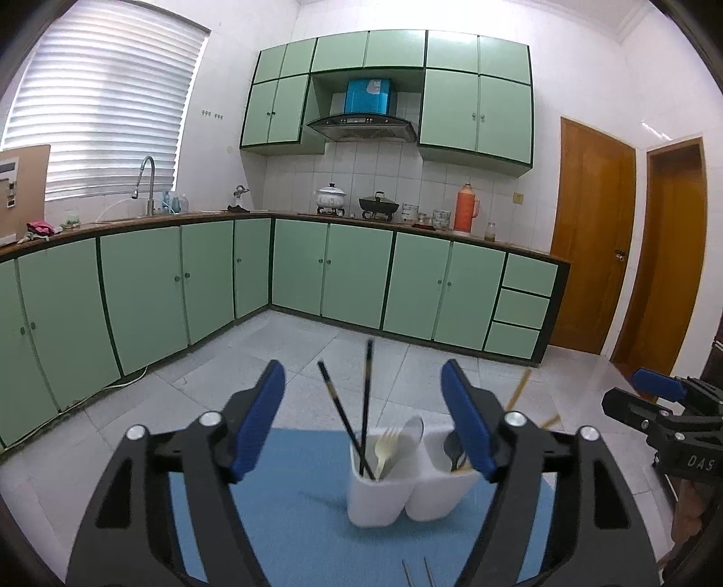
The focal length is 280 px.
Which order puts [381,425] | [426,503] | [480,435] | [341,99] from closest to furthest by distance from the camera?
1. [480,435]
2. [426,503]
3. [381,425]
4. [341,99]

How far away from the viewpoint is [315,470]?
34.5 centimetres

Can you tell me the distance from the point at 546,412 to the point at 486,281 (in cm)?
89.6

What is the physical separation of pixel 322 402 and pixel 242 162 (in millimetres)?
2174

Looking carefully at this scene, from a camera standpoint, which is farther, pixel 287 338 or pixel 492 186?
pixel 492 186

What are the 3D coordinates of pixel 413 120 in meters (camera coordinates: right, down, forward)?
(0.427, -1.503, 2.011)

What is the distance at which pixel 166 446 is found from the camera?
6.5 centimetres

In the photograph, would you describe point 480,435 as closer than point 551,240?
Yes

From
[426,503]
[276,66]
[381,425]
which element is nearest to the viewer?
[426,503]

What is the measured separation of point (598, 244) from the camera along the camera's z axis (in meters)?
1.76

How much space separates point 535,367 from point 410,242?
1294 millimetres

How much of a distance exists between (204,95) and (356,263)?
1.84 meters

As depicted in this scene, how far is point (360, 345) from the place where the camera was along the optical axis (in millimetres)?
1828

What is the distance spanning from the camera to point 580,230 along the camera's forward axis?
1.79 metres

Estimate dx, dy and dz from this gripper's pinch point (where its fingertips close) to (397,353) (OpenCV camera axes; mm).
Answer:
(222, 340, 1650)

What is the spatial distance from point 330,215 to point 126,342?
1.62m

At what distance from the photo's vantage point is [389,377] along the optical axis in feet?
4.91

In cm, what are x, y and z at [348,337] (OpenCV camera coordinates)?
(-10.3, 29.1, 192.5)

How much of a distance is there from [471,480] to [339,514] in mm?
174

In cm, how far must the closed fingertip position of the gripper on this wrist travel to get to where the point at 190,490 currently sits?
9.5

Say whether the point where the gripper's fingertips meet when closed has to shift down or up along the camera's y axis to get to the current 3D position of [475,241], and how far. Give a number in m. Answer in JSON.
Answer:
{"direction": "up", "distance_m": 0.378}

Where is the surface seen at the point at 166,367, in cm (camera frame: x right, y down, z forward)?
(-108.2, 39.3, 121.0)

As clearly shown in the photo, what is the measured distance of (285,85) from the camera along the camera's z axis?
177.7cm

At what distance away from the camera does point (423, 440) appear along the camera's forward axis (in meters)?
0.28

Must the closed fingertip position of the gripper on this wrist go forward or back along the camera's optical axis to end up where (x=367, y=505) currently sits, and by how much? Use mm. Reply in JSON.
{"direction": "forward", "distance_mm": 106}

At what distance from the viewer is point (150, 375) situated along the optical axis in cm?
111.1
